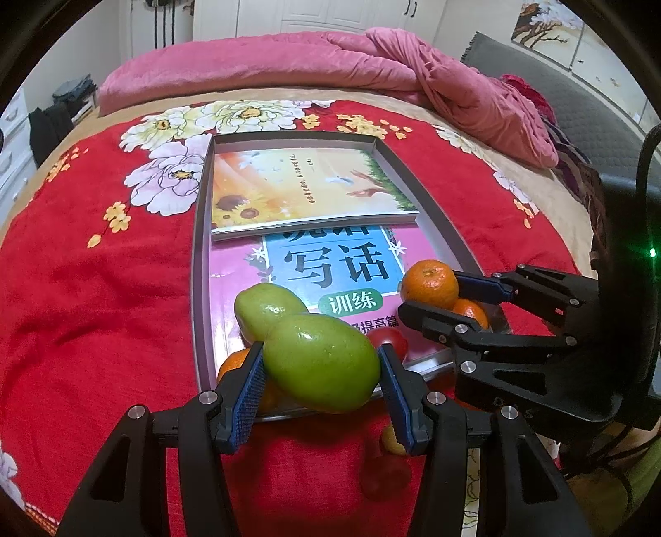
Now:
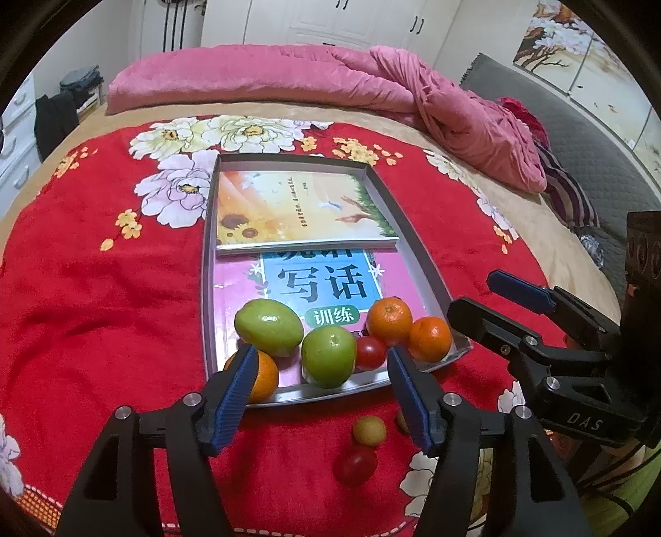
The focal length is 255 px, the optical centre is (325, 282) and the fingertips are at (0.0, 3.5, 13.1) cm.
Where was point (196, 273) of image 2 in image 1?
[189, 263]
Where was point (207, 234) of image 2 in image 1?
[199, 218]
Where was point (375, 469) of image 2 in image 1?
[410, 481]
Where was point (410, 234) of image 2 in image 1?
[431, 208]
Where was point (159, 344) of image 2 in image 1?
[150, 347]
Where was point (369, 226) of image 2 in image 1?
[384, 200]
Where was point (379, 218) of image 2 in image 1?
[394, 192]
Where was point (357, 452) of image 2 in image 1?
[387, 462]
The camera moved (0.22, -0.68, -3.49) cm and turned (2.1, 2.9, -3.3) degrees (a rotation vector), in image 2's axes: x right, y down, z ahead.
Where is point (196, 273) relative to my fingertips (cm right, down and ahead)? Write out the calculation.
Match in image 1: (189, 263)
Lens distortion: noticeable, but triangulation still works here
With the camera's turn undone = (189, 263) rotated by (-2.1, -2.9, 3.3) degrees = (173, 264)
Disparity in x = 173 − 196 = -23 px
Pixels from centre = 173 − 325 = -152 px
Depth = (focal length × move right − pixels from centre × move ahead) ÷ disparity = (255 × 0.22 − (-152) × (-3.49)) ÷ (-23) = (56.1 − 530.48) ÷ (-23) = -474.38 ÷ (-23) = 20.6 cm
Right of the camera ≈ -11.4 cm
Down from the camera ≈ -0.8 cm
From the fingertips = (right, down, depth) − fingertips = (-11.4, -0.8, 20.6) − (0.0, 3.5, 13.1) = (-11.4, -4.3, 7.5) cm
Between the fingers? no
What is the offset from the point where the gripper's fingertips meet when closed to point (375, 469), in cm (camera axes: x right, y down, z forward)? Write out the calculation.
Match in image 1: (410, 481)
Lens distortion: too large to triangulate
Estimated depth ≈ 15.4 cm
Right of the camera ≈ 3.8 cm
Down from the camera ≈ 14.3 cm
From the fingertips = (right, down, depth) − fingertips = (3.8, 14.3, 15.4) − (0.0, 3.5, 13.1) = (3.8, 10.8, 2.3) cm
Between the fingers? no
